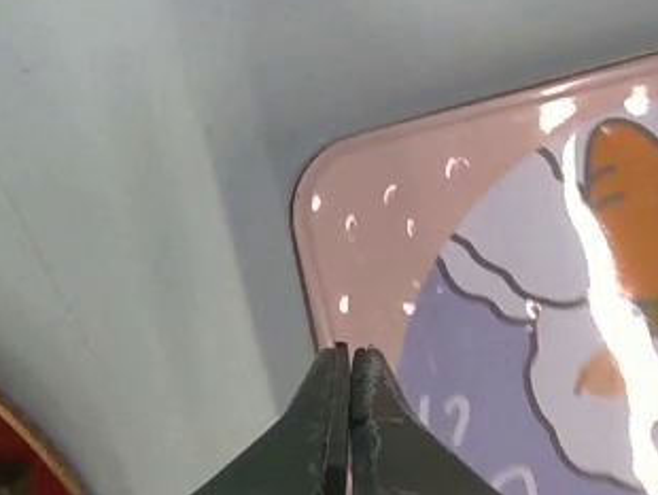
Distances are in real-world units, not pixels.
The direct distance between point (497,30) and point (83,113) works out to 0.132 meters.
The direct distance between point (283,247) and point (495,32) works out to 0.095 meters.
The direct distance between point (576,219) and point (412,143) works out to 0.045 meters.
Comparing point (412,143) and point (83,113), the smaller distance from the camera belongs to point (412,143).
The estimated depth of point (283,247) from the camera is 0.265 meters.
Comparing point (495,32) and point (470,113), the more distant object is point (495,32).
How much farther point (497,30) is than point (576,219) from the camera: 0.059 meters.
